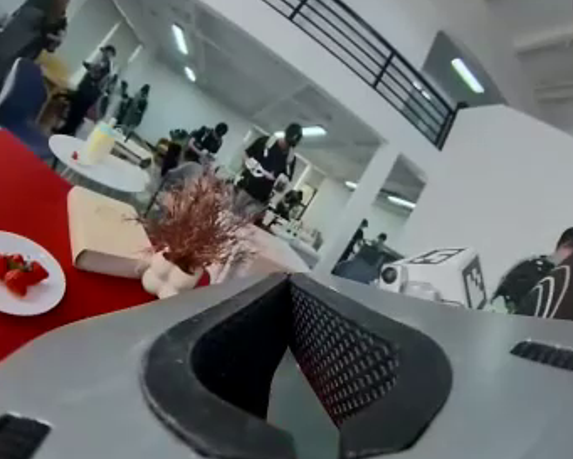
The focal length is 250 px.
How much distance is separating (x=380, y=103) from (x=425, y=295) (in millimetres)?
3489

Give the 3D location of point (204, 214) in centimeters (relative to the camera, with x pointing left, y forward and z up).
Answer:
(13.5, 41.2, 2.1)

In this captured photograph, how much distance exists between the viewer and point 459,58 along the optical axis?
3.419 metres

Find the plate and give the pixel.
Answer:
[10,293]

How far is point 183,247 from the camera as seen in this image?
0.435 metres

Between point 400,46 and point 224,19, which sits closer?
point 224,19

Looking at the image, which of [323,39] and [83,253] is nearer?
[83,253]

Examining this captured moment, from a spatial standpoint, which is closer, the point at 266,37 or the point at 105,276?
the point at 105,276

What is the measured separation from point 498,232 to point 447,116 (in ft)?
7.308

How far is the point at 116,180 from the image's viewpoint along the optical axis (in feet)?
3.300

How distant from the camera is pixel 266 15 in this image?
2.256m

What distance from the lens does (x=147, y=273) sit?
1.506ft

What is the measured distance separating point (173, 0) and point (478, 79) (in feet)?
18.511

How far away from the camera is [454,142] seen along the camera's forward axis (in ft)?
11.091

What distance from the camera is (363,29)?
8.948 feet

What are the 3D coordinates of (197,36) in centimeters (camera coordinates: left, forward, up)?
(152.8, 325.2, 312.0)

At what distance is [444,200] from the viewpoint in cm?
322.6

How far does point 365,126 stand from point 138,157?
9.305 feet
